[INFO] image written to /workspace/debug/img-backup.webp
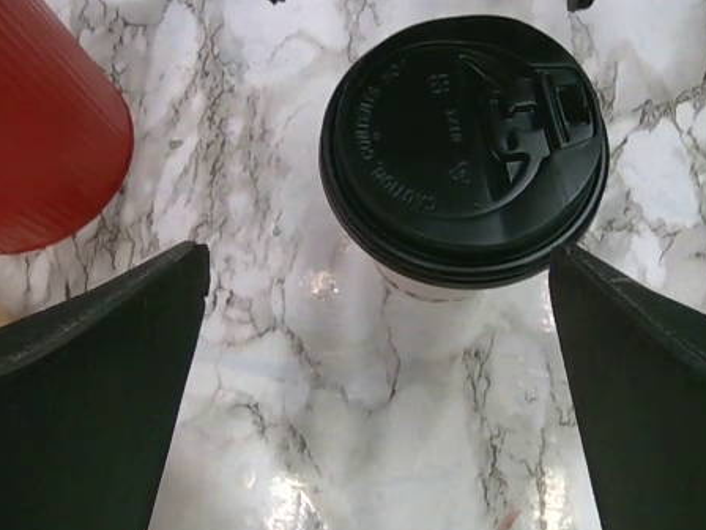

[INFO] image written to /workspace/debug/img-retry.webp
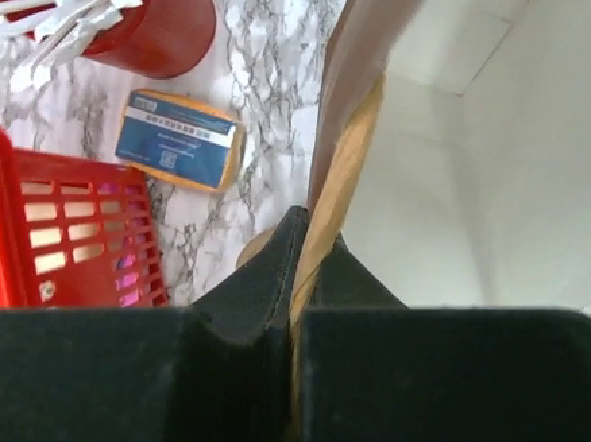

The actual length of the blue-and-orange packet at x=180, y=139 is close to 11.3cm.
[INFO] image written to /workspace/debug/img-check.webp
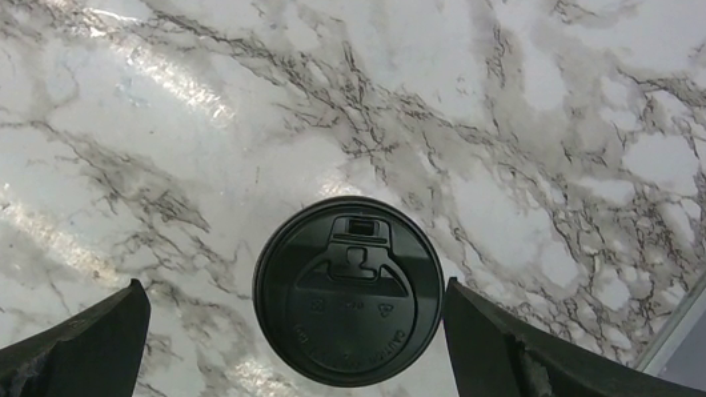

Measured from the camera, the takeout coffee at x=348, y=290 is 23.9cm away.
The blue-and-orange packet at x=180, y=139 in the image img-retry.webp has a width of 7.6cm.
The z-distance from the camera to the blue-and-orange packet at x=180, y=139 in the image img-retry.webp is 46.3cm.
